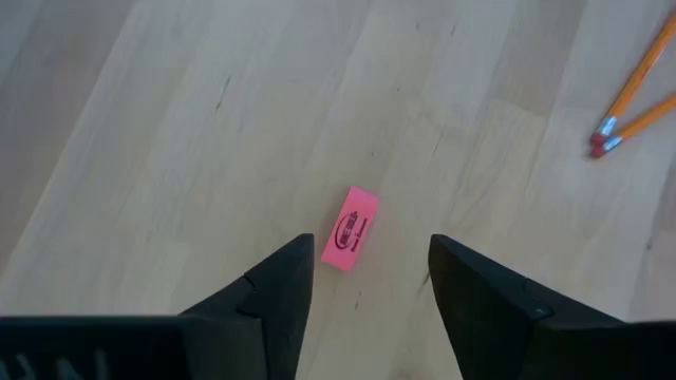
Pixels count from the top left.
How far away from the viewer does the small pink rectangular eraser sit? Seen from the camera, the small pink rectangular eraser lies at a depth of 21.4 cm.
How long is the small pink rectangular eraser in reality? Measured end to end, the small pink rectangular eraser is approximately 5.0 cm.
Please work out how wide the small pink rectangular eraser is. A gripper closing on the small pink rectangular eraser needs an opening of about 2.0 cm.
